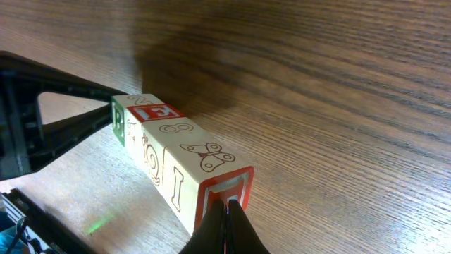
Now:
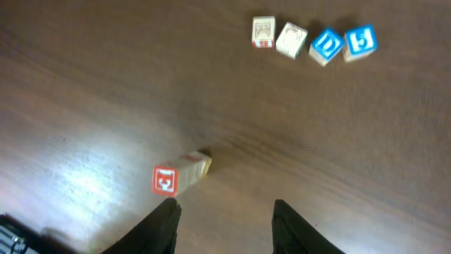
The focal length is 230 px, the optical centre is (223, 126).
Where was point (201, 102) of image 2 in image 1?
out of view
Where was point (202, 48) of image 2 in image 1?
out of view
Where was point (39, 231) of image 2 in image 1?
[42, 208]
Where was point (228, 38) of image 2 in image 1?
out of view
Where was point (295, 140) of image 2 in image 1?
[375, 33]
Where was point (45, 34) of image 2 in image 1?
out of view
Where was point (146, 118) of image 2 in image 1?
[76, 51]
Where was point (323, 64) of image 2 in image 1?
out of view
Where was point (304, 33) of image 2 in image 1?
out of view
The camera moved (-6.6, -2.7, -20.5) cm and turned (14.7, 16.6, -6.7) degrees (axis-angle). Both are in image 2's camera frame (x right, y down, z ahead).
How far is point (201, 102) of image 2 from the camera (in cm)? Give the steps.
Match in image 1: out of view, so can't triangulate
Depth by eye ~ 36.7 cm
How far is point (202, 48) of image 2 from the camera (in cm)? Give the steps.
Match in image 1: out of view, so can't triangulate
Depth by eye ~ 36.7 cm
